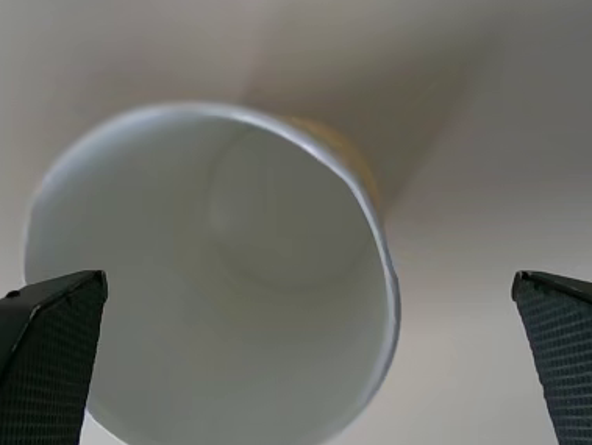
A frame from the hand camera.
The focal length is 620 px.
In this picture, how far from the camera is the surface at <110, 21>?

20.2 cm

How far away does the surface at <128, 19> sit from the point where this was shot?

20.1 cm

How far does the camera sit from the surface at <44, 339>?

7.3 cm

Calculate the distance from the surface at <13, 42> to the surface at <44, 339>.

17.2 cm

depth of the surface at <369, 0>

18.9 cm

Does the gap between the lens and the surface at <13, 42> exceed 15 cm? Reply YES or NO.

YES

